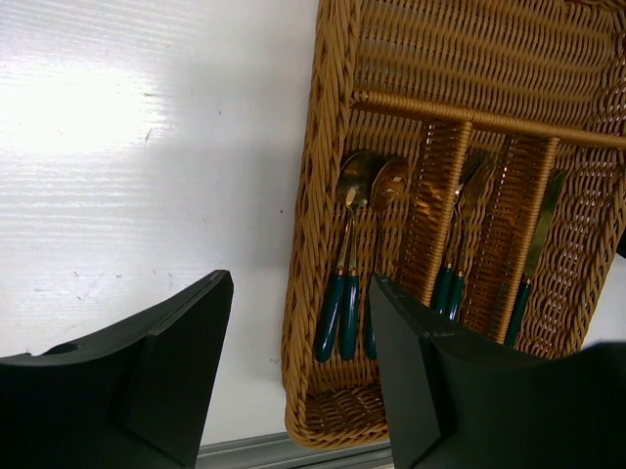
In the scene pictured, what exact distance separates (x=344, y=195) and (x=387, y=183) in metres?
0.035

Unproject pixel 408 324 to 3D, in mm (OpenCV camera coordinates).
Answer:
(23, 21, 92)

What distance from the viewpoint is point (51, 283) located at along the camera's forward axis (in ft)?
0.865

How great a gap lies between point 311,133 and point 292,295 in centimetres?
12.5

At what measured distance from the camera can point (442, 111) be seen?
0.249 metres

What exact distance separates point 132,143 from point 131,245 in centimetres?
7.2

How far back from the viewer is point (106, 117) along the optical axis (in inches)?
9.61

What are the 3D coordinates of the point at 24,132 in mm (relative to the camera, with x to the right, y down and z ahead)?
(-177, -65, 233)

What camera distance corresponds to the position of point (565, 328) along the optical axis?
0.376 metres

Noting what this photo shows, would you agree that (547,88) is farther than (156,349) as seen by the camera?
Yes

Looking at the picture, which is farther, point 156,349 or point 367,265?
point 367,265

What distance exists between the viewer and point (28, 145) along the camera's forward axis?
236 millimetres

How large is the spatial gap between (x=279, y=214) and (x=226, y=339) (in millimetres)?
114

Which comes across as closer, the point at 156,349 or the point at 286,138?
the point at 156,349

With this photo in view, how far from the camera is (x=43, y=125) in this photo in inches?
9.25

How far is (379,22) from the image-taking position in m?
0.274

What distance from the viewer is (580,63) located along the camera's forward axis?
333 mm

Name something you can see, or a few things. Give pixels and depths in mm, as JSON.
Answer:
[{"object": "spoons", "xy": [350, 313], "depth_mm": 328}]
